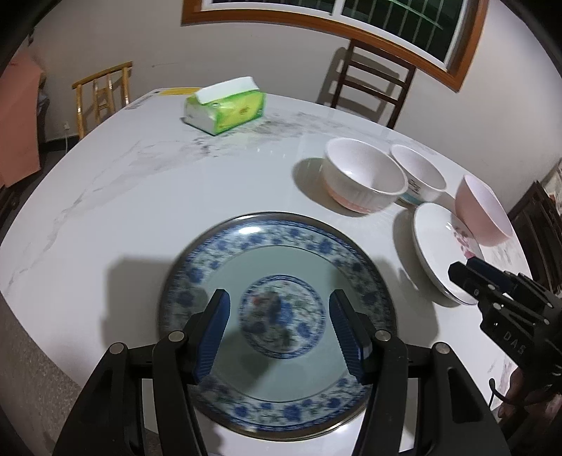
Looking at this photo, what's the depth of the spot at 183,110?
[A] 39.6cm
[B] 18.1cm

A

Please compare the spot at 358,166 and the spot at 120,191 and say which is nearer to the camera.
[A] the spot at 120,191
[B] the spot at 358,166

A

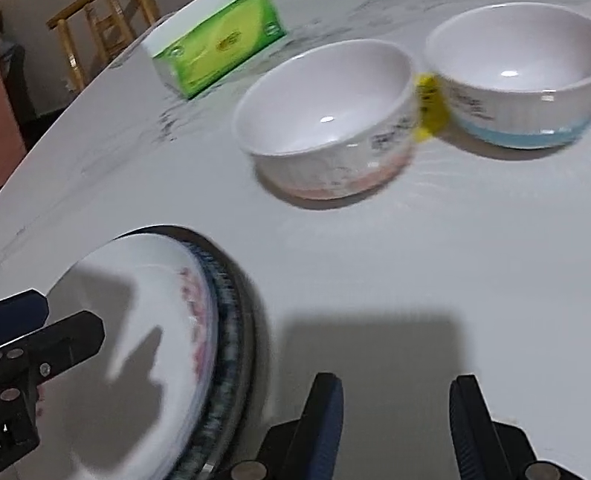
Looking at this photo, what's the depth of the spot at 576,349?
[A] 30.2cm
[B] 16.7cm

B

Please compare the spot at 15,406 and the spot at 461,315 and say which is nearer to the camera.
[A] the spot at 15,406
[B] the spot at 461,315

A

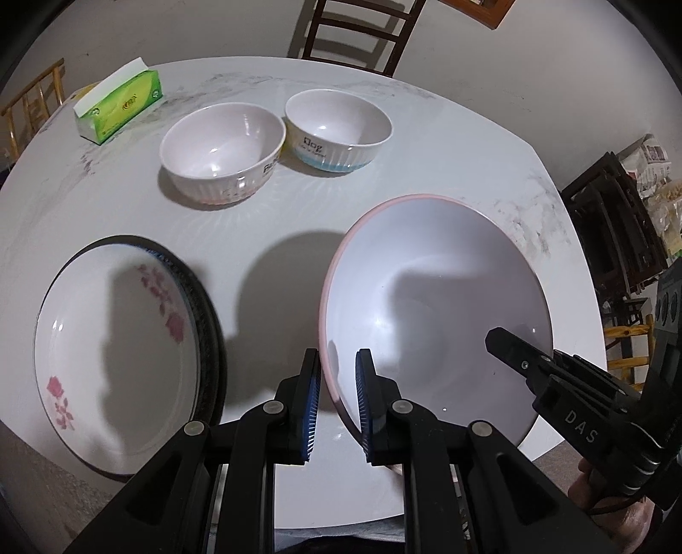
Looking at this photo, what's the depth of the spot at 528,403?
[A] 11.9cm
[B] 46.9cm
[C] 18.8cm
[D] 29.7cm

A

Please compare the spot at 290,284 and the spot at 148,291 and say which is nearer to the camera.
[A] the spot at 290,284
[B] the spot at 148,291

B

